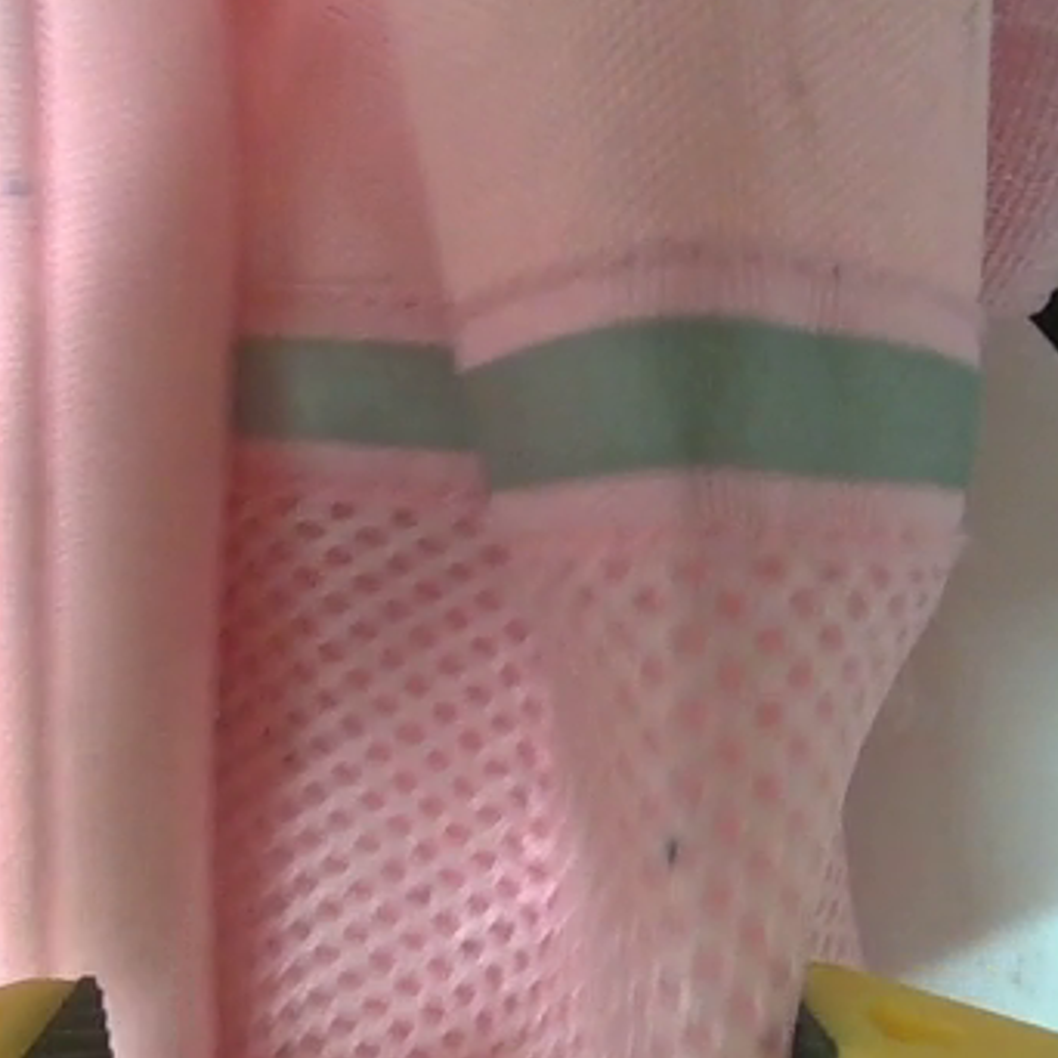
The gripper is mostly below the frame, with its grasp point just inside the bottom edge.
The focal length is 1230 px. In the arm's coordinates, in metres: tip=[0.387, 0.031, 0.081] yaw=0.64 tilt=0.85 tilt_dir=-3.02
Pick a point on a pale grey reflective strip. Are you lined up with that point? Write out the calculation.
Pale grey reflective strip: pixel (657, 391)
Going straight down, the gripper lands at: (498, 1002)
Error right in the image ≈ 0.015 m
Error up in the image ≈ 0.049 m
Image right, in the arm's axes = (cos(yaw), sin(yaw)) = (cos(0.64), sin(0.64)) = (0.802, 0.597)
Image up, in the arm's axes = (-sin(yaw), cos(yaw)) = (-0.597, 0.802)
Move = error right × image right + error up × image up = 0.015 × (0.802, 0.597) + 0.049 × (-0.597, 0.802) = (-0.017, 0.048) m
Target = tip + move = (0.387, 0.031) + (-0.017, 0.048) = (0.370, 0.079) m
Length of the move = √((-0.017)² + 0.048²) = 0.051 m
Lined up (within 0.02 m)? 0.051 ≥ 0.02, so no
